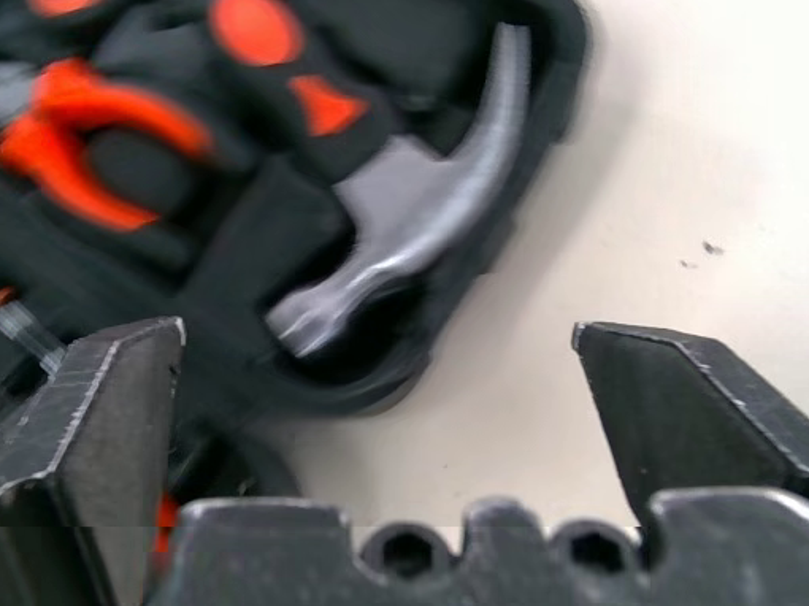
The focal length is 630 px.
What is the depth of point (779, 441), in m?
0.061
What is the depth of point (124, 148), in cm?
19.9
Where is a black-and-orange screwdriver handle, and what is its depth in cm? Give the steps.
Position in the image: (333, 118)
Edge pixels: (259, 110), (323, 46)
Span in pixels = √((323 - 259)² + (110 - 46)²) = 91 px
True span ≈ 2.7 cm
Distance from the camera = focal length · true span / span in pixels = 630 · 2.7 / 91 = 18.7 cm
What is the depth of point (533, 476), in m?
0.159
